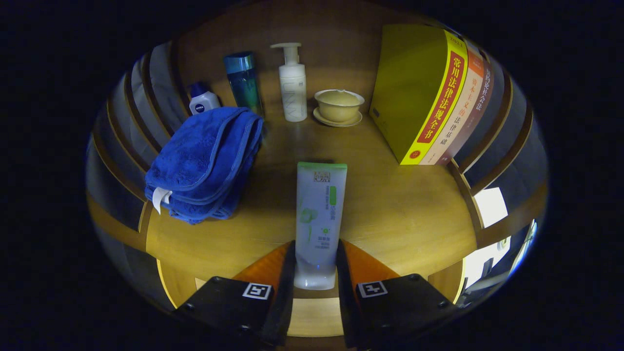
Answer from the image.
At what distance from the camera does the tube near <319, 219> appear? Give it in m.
0.118 metres.
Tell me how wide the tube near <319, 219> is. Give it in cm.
3.4 centimetres.
